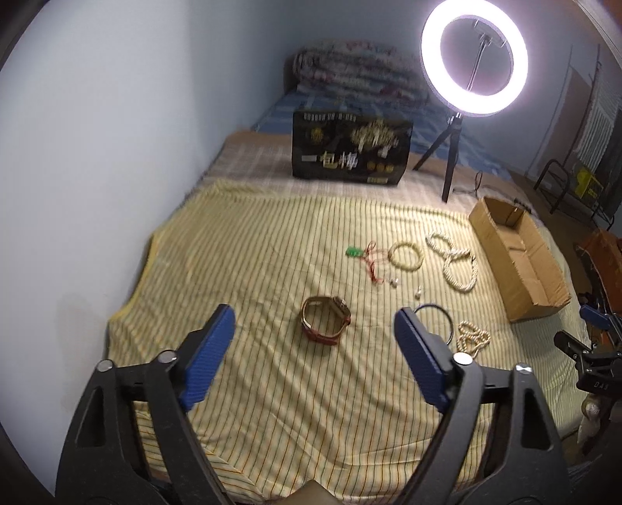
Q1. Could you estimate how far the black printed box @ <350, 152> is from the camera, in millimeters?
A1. The black printed box @ <350, 152> sits about 439 mm away.

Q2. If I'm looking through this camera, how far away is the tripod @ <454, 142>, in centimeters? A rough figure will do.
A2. The tripod @ <454, 142> sits about 42 cm away.

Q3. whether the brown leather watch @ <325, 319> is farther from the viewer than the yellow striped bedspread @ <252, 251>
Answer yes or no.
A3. No.

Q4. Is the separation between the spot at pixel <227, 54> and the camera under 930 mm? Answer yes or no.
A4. Yes.

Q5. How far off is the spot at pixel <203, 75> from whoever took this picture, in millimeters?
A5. About 361 mm from the camera.

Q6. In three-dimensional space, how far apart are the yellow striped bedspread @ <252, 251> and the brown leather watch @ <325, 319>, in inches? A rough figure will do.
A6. It comes to 6 in.

